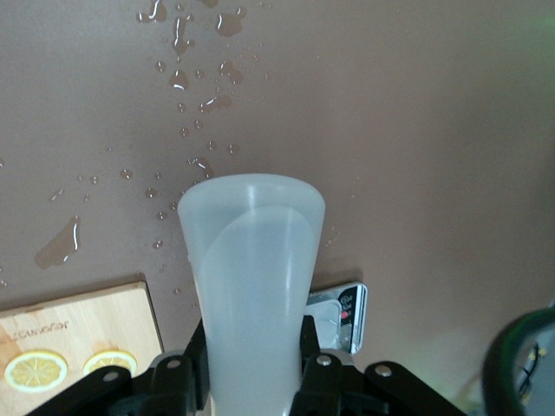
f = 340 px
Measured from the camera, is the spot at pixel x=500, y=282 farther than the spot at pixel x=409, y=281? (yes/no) yes
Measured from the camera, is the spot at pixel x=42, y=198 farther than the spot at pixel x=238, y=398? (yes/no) yes
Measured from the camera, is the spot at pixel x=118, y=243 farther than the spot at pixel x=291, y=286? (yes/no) yes
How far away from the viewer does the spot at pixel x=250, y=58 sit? 13.2 inches
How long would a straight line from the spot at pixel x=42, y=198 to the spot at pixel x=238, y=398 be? 12.2 inches
